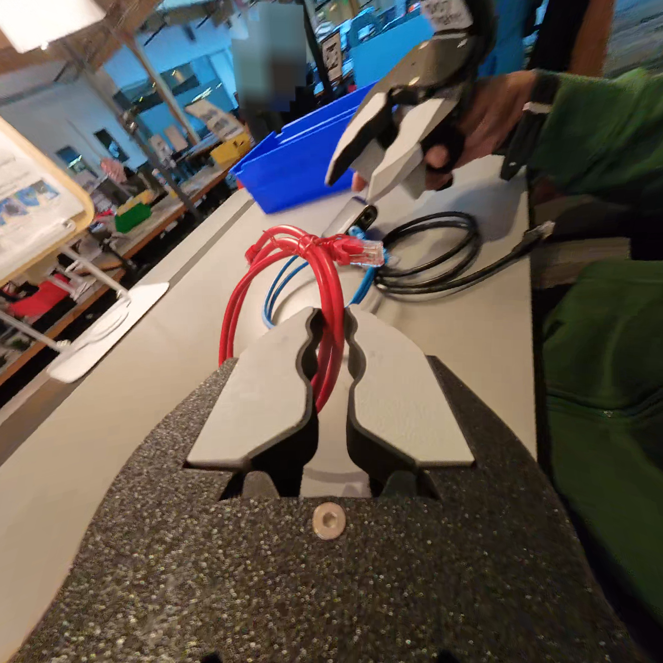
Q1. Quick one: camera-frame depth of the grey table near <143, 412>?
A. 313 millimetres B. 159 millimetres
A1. A.

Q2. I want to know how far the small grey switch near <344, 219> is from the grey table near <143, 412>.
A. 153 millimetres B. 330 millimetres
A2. B.

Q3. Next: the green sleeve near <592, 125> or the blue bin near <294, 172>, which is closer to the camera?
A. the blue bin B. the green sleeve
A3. B.

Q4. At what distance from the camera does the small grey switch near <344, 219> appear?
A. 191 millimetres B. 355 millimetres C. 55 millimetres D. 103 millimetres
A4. B.

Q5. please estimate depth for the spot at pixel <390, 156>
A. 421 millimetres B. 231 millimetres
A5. B.

